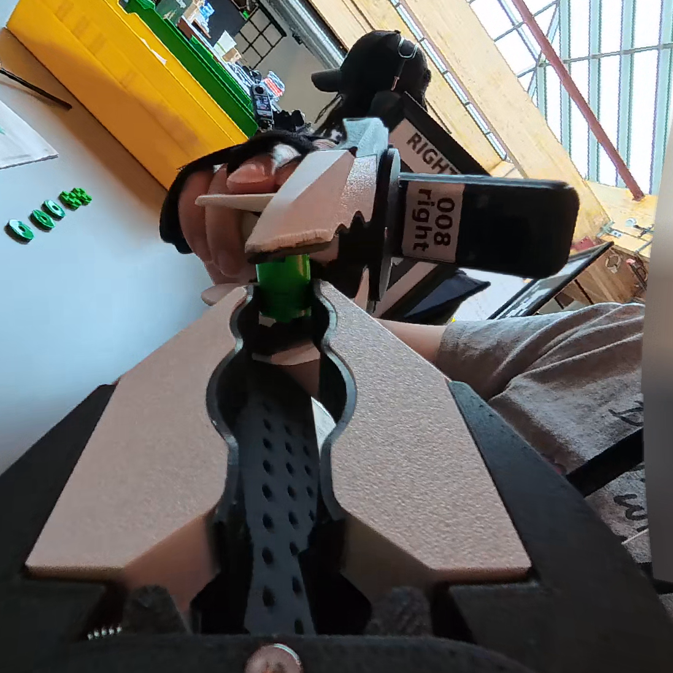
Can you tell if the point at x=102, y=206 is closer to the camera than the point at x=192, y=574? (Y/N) N
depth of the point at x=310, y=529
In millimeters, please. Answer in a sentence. The camera is separated from the point at x=310, y=529 by 287 mm.
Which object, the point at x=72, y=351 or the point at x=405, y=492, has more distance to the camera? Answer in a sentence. Of the pair the point at x=72, y=351 and the point at x=405, y=492, the one farther out is the point at x=72, y=351.
